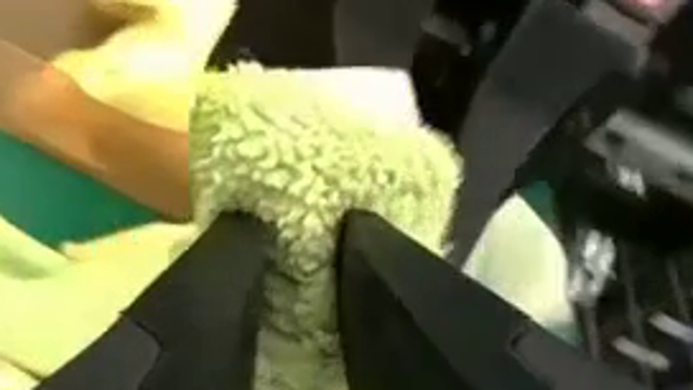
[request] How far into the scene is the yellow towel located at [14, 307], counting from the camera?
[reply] about 12.2 inches
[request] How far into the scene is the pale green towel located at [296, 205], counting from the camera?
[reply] about 4.2 inches
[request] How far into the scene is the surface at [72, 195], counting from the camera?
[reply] about 16.9 inches
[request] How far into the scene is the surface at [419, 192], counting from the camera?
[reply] about 4.6 inches
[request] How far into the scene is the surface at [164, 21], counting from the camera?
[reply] about 15.2 inches
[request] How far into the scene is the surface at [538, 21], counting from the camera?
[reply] about 6.7 inches
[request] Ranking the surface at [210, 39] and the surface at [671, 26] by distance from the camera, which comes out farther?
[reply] the surface at [671, 26]
